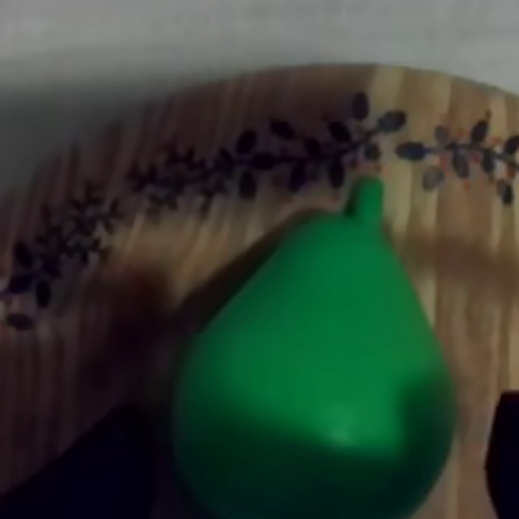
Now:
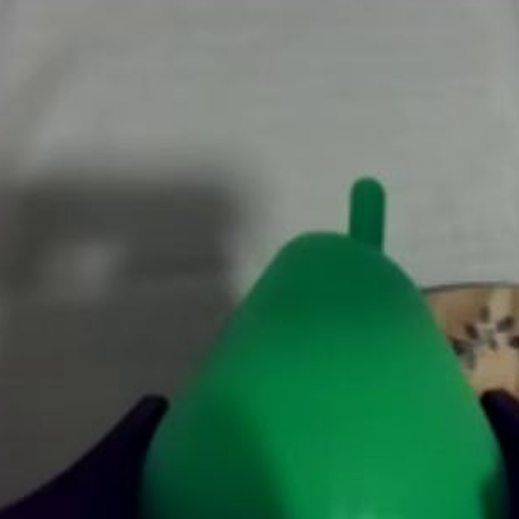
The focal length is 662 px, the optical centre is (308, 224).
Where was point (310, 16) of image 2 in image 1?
out of view
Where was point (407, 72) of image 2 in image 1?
out of view
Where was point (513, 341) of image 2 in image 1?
[403, 148]
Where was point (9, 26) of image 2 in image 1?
out of view
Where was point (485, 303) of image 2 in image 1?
[360, 91]
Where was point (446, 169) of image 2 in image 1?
out of view
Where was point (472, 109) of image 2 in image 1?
out of view
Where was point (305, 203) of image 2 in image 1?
out of view
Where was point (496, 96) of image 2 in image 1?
out of view
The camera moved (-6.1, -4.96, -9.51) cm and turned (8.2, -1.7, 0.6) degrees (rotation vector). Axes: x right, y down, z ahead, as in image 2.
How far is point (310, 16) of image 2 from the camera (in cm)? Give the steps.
Match in image 1: out of view, so can't triangulate
Depth ≈ 32.9 cm
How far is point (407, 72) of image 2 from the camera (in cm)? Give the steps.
Match in image 1: out of view, so can't triangulate
Depth ≈ 33.1 cm
